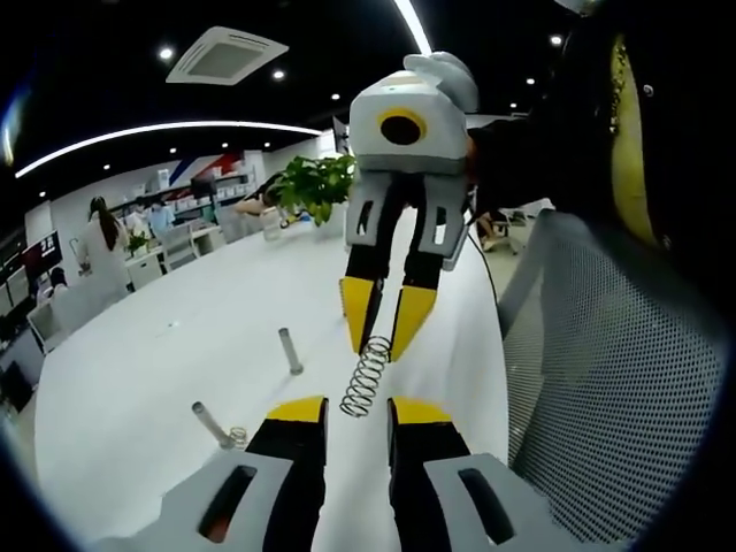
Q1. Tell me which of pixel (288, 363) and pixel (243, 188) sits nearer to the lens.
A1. pixel (288, 363)

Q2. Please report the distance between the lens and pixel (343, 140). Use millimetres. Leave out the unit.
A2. 2074

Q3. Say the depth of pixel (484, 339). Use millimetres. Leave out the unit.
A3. 273

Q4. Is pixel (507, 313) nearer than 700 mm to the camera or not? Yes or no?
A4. Yes

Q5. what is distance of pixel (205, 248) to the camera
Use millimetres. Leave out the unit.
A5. 2894

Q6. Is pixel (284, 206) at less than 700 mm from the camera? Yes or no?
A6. No

